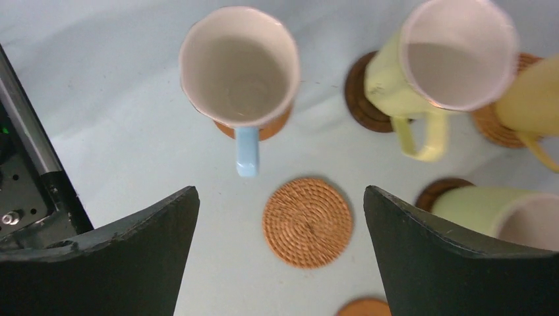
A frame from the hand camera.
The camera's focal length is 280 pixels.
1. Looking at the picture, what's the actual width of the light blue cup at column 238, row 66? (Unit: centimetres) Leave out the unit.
7.6
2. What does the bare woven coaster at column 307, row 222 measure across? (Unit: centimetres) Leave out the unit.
10.0
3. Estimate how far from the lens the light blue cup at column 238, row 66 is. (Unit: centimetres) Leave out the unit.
27.0
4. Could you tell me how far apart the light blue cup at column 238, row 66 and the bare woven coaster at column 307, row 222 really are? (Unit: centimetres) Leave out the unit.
17.6
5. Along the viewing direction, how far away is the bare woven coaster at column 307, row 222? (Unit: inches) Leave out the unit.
12.1
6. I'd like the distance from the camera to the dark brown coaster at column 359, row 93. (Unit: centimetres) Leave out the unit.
30.7
